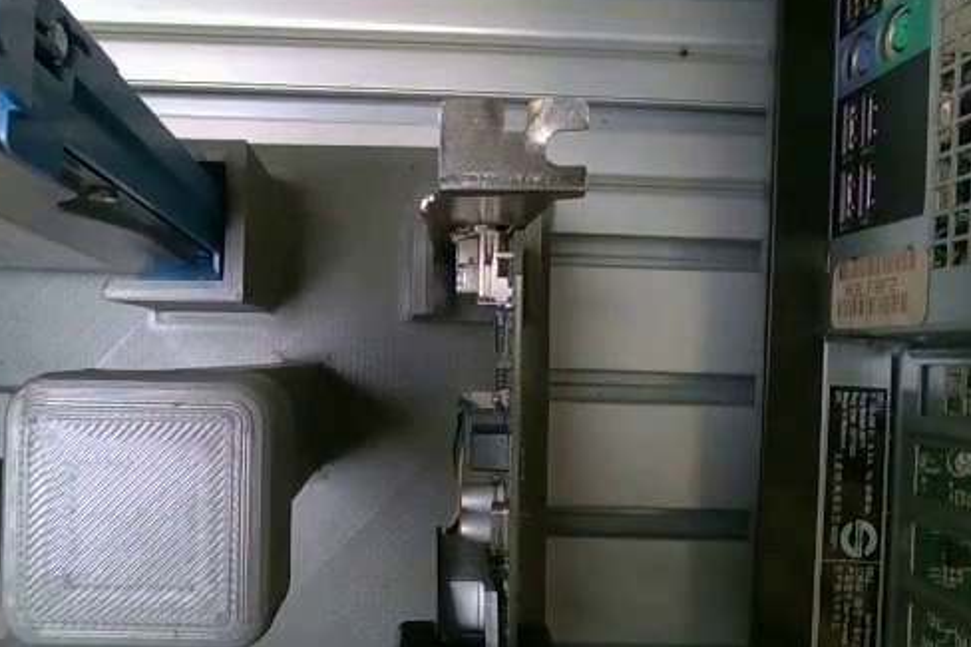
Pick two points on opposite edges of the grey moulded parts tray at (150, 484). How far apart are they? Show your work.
Actual size: about 2.7 cm
Edges: (159, 373), (159, 644)
Size in pixels = 644 - 373 = 271 px
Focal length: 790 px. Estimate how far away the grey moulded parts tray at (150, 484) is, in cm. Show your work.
Depth = focal length * actual size / size in pixels = 790 * 2.7 / 271 = 7.9 cm
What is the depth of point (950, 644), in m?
0.186
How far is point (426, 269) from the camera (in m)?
0.180
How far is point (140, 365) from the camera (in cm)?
21.7
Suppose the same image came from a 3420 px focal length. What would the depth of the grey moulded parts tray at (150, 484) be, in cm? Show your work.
Depth = focal length * actual size / size in pixels = 3420 * 2.7 / 271 = 34.1 cm
